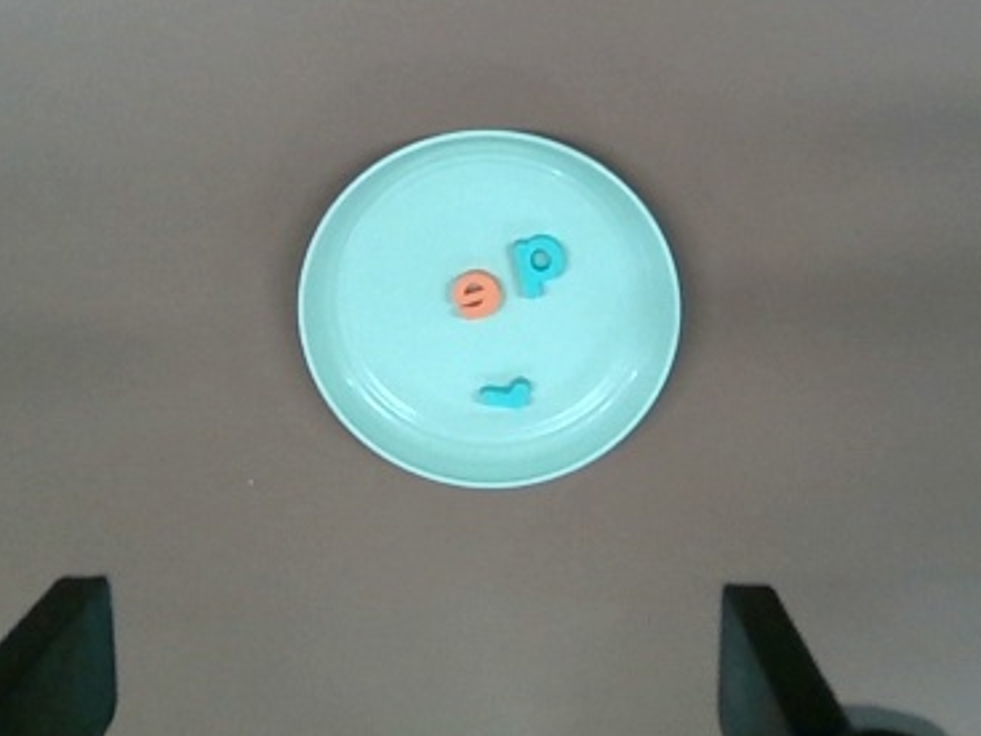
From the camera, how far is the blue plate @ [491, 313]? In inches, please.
21.9

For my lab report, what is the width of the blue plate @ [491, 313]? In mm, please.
197

